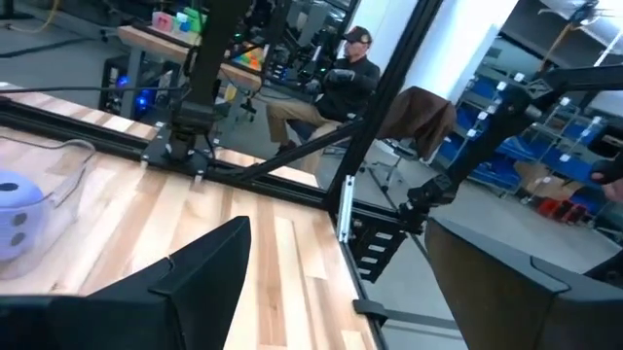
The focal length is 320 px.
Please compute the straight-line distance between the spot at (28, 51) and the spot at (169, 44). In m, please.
2.234 metres.

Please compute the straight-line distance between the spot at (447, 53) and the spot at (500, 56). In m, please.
1.324 metres.

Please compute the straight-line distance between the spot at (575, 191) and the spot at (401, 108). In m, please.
3.206 metres.

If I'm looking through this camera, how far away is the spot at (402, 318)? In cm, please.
188.0 centimetres.

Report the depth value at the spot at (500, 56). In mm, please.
4212 millimetres.

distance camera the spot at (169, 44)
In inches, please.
67.4 inches.

